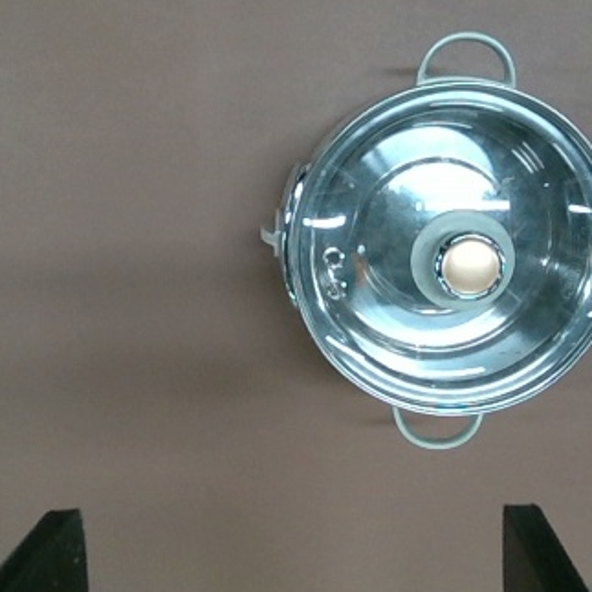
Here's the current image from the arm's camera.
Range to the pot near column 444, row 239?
approx. 46.9 cm
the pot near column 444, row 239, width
approx. 24.8 cm
